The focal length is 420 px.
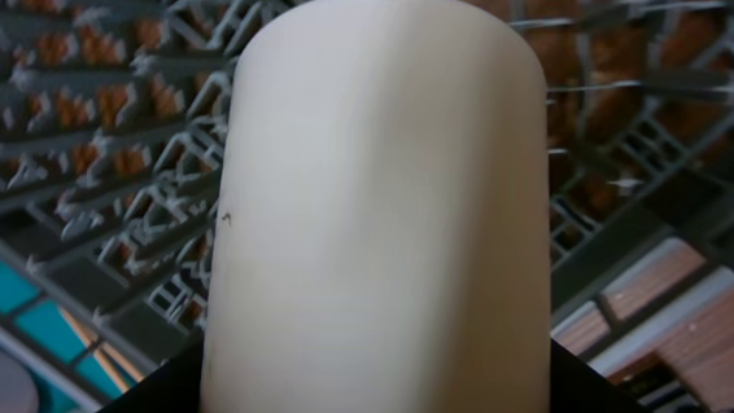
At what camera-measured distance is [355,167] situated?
6.5 cm

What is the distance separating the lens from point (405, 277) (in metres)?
0.06

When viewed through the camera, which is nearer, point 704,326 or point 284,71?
point 284,71

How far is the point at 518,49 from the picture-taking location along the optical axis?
78 millimetres

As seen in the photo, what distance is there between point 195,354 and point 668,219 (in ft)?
0.79

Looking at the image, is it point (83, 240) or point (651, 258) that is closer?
point (651, 258)

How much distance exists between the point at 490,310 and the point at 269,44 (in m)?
0.06

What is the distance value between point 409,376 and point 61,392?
51.4 cm

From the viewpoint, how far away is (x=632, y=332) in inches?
7.63

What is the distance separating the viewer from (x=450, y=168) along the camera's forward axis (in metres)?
0.07

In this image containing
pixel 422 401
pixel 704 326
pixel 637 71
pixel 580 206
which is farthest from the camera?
pixel 704 326

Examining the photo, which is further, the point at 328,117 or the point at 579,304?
the point at 579,304

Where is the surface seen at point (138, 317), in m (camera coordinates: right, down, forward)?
(-0.182, 0.089, 0.338)

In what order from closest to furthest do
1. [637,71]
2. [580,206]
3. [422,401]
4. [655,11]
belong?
[422,401] < [655,11] < [637,71] < [580,206]

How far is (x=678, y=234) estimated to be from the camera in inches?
8.18

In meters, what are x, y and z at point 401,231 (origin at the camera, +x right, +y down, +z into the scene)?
(0.005, 0.004, 0.064)

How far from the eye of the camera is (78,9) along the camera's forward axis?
28.8 cm

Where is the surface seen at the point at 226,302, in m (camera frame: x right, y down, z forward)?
(-0.024, 0.017, 0.074)

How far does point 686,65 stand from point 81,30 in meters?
0.40

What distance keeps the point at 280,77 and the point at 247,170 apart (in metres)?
0.02

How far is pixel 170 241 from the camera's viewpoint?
0.28 meters

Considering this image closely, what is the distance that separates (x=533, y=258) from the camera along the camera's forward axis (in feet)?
0.24

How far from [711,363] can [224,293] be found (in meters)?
0.36
